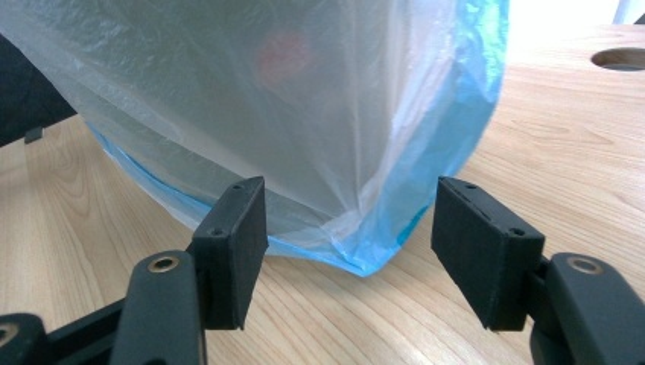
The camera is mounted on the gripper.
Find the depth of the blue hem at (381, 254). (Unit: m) 0.166 m.
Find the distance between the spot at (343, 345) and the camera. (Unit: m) 0.153 m.
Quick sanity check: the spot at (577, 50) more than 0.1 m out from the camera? Yes.
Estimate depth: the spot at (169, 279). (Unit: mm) 64 mm.
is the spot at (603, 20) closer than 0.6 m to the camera No.
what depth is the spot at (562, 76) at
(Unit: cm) 28.6 cm.
